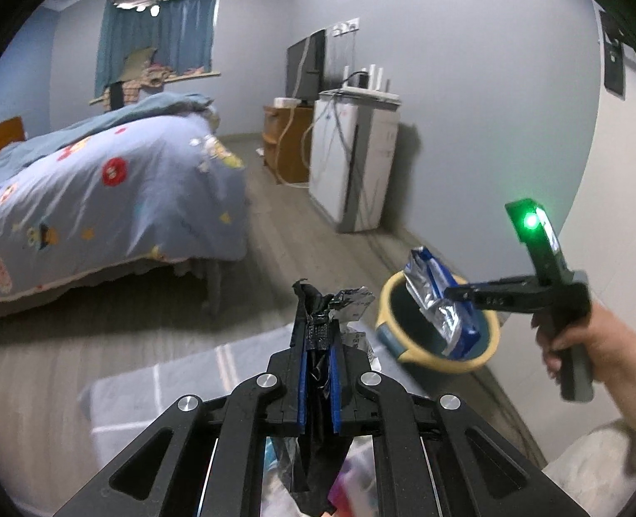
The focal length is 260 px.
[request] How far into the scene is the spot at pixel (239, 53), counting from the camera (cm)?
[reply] Depth: 216.6 cm.
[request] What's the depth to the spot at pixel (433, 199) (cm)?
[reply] It's roughly 92.6 cm from the lens.
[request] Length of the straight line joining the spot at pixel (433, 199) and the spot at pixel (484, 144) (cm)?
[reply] Looks like 32.6 cm.
